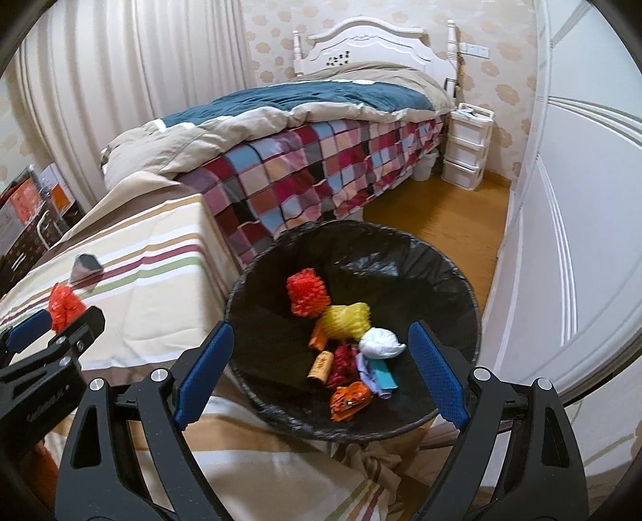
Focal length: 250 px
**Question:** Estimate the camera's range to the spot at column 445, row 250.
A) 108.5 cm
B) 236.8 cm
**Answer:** A) 108.5 cm

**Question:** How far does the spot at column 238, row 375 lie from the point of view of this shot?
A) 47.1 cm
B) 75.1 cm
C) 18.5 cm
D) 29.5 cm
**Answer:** C) 18.5 cm

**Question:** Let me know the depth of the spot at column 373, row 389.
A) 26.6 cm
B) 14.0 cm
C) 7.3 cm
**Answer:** A) 26.6 cm

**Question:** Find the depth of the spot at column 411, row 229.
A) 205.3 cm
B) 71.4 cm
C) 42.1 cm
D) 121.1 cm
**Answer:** D) 121.1 cm

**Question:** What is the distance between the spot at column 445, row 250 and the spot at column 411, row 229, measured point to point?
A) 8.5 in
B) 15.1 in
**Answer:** A) 8.5 in

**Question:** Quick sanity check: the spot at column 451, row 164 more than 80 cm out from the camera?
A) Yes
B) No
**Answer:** A) Yes

